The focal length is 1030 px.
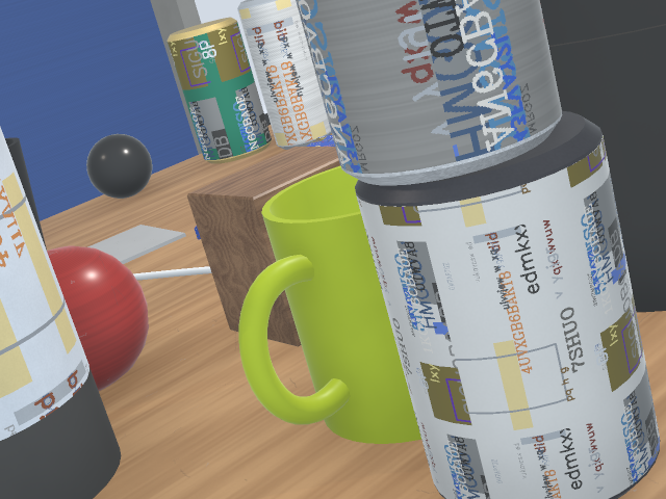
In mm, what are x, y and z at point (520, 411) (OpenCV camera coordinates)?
(53, 46, 290)

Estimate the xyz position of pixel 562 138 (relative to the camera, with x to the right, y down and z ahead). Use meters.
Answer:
(0.063, -0.031, 0.283)

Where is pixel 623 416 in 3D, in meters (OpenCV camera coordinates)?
(0.085, 0.049, 0.299)

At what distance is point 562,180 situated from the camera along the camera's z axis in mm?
274

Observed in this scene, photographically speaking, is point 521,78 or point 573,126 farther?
point 573,126

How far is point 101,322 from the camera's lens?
1.528 feet

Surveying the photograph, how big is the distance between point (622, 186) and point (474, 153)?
15.4 cm

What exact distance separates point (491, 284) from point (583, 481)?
68 mm

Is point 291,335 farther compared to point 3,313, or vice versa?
point 291,335

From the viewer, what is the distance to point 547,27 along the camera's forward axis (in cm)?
55.9

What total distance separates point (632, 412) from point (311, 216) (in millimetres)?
160

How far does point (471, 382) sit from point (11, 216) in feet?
0.60

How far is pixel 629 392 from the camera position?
29.9 centimetres

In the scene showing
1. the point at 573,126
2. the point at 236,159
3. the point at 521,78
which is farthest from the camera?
the point at 236,159

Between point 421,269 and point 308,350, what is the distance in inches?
4.33

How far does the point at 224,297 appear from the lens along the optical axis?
1.702 ft

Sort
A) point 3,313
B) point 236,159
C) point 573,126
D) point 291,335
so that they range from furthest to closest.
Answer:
point 236,159 > point 291,335 > point 3,313 > point 573,126

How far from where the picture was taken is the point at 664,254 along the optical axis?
408mm

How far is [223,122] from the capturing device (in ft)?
3.03

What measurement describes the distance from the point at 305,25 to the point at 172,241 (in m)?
0.46

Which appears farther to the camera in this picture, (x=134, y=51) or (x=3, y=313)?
(x=134, y=51)

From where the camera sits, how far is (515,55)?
26.8 cm

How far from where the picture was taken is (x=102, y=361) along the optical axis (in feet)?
1.54
